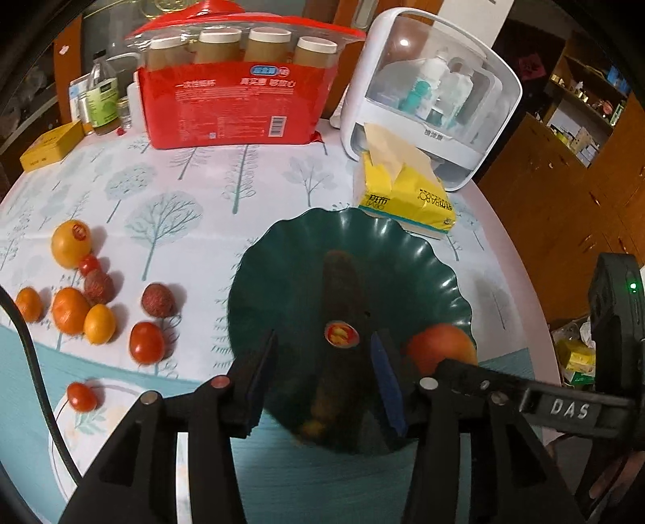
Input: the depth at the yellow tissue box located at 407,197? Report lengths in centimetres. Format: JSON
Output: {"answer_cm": 28}
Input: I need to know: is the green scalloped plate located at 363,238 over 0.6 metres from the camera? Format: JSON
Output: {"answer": false}
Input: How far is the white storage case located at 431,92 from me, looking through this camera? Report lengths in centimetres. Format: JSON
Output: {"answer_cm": 31}
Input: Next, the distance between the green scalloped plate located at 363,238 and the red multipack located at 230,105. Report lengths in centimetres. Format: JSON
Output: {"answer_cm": 26}
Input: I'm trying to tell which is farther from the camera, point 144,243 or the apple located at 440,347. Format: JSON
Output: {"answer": "point 144,243"}
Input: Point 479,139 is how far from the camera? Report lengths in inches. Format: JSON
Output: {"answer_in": 12}
